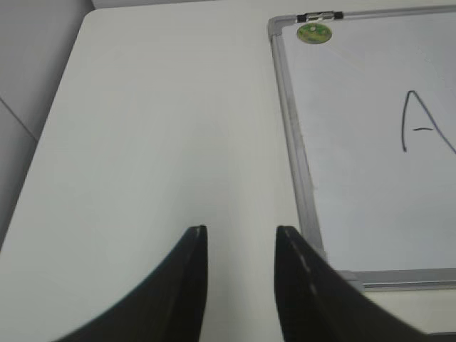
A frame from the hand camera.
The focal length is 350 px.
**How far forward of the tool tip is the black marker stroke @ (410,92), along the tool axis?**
The black marker stroke @ (410,92): 379 mm.

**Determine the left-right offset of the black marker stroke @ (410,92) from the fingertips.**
From here, 240 mm right.

